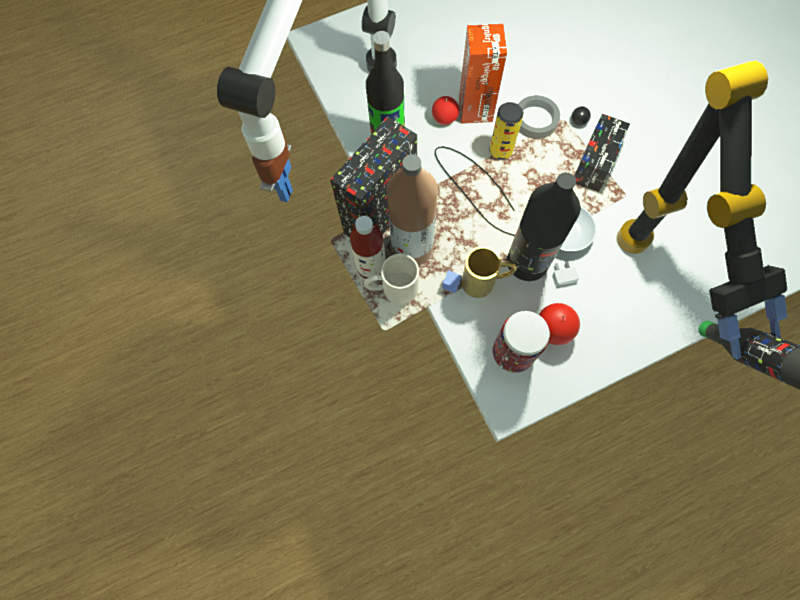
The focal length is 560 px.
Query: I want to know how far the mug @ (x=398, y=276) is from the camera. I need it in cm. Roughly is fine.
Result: 115 cm
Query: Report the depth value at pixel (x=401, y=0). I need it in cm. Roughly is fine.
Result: 142 cm
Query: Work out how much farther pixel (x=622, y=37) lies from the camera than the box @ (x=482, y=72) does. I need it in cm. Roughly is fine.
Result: 23 cm
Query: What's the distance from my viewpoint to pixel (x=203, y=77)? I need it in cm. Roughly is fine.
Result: 247 cm
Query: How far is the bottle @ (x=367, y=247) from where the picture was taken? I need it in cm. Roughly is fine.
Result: 102 cm
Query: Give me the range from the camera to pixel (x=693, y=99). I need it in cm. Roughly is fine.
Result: 129 cm
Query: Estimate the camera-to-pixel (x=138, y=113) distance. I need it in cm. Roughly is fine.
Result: 241 cm
